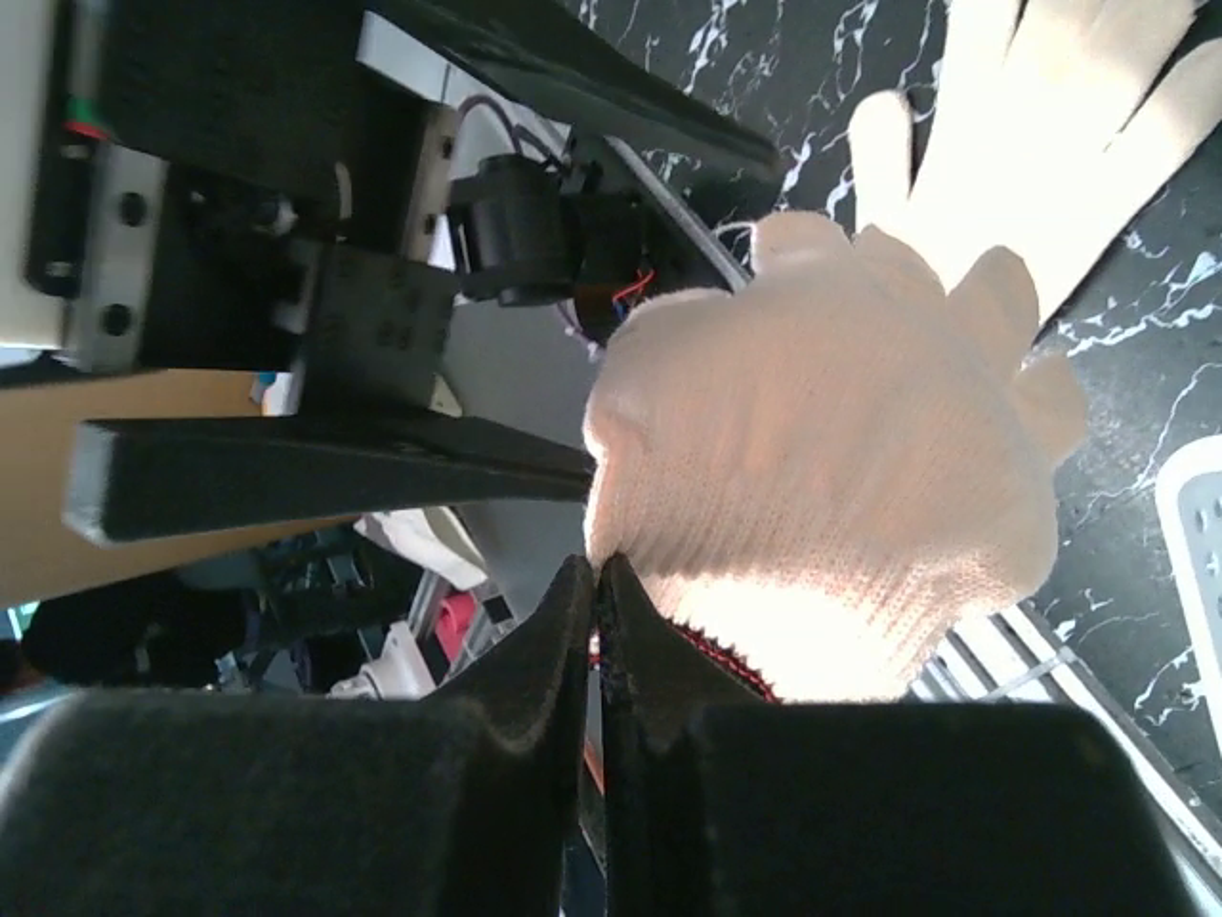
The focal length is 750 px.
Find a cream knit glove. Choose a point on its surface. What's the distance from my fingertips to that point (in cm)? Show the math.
Where the fingertips would meet: pixel (599, 565), depth ≈ 14.9 cm
Cream knit glove: pixel (829, 444), depth ≈ 14.8 cm
Ahead = object depth - fingertip depth = 14.8 - 14.9 = -0.1 cm
Right of the fingertips ≈ 4.5 cm
Down from the fingertips ≈ -2.4 cm
Distance = √(ahead² + right² + down²) = √((-0.1)² + 4.5² + (-2.4)²) = 5.1 cm
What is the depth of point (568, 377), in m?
0.659
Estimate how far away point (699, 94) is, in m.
0.472
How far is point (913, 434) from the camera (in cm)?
14.9
